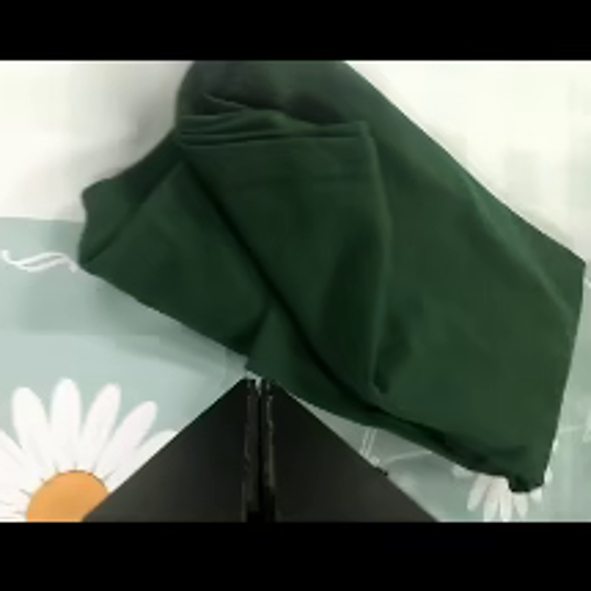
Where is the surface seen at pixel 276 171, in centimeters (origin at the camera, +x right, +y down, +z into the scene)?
(-0.9, -6.1, 32.4)

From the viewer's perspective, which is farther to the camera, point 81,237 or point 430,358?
point 430,358

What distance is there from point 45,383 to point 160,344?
5.8cm

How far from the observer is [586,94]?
1.778 feet

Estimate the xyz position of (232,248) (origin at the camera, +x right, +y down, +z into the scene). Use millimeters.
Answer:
(-32, -24, 332)

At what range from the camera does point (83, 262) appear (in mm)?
299

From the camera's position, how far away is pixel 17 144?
286 mm

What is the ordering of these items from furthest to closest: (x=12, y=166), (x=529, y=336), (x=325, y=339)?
1. (x=529, y=336)
2. (x=325, y=339)
3. (x=12, y=166)

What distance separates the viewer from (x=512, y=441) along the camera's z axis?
16.25 inches

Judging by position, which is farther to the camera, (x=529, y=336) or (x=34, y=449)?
(x=529, y=336)

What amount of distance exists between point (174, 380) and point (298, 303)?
74 mm

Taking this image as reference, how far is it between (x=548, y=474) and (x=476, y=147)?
25.2 cm

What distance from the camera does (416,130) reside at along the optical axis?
1.262 ft

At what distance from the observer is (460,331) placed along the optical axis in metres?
0.392

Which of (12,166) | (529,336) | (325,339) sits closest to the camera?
(12,166)

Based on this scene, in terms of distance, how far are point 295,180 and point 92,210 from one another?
99 mm

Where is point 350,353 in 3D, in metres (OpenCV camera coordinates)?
(0.029, 0.031, 0.351)

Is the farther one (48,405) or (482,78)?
(482,78)

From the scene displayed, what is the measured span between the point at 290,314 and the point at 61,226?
0.123 metres

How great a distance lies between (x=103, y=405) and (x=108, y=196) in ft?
0.321

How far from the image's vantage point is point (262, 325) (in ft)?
1.128

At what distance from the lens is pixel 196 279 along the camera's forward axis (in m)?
0.324

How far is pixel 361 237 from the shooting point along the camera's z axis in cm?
34.2
